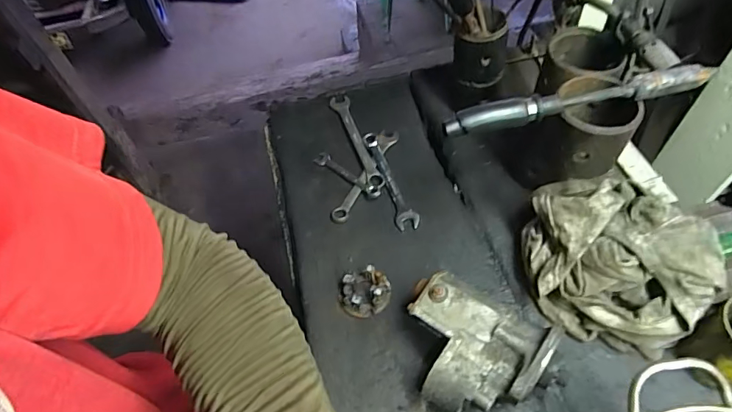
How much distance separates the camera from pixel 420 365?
57.0 cm

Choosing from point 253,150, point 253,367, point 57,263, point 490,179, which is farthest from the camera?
point 253,150

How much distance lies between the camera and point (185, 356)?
26.6 centimetres

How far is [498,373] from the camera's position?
481 millimetres

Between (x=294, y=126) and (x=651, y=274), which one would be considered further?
(x=294, y=126)

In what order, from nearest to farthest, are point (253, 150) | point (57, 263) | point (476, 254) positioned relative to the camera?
point (57, 263) < point (476, 254) < point (253, 150)

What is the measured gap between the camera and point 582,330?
55.1 cm

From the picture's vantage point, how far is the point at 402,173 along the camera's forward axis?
0.77 metres

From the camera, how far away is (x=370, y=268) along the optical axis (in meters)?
0.62

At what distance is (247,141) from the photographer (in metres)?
1.97

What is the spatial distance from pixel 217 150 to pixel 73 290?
1894mm

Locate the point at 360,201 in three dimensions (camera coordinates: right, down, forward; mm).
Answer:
(-9, -8, 721)

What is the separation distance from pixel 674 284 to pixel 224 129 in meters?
2.35

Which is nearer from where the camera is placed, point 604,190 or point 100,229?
point 100,229

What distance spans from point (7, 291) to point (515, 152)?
0.65 metres

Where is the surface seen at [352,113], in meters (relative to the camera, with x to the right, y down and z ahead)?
(-0.026, -0.176, 0.848)

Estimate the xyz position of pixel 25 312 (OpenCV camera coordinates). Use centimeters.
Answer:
(-16.2, 5.0, 21.2)

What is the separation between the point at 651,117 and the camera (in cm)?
102.0

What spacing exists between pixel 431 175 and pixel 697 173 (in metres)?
0.46

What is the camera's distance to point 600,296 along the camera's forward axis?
1.768 feet

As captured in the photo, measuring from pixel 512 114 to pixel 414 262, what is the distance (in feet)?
0.91

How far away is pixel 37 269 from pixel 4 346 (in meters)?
0.04

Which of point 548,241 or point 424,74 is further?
point 424,74
